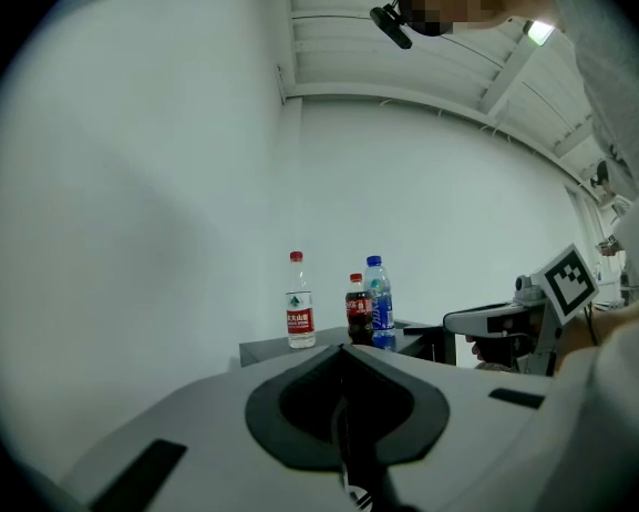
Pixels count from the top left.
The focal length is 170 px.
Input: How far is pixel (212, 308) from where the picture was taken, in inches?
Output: Roughly 15.2 in from the viewpoint.
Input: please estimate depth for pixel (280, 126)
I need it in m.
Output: 1.001 m or so.
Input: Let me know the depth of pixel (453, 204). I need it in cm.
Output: Pixel (453, 204) sits about 89.1 cm away.
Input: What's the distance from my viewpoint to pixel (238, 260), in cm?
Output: Maybe 54.5 cm.
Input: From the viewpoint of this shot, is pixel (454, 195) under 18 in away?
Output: no
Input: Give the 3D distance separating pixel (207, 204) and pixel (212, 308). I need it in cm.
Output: 26.8 cm or so.
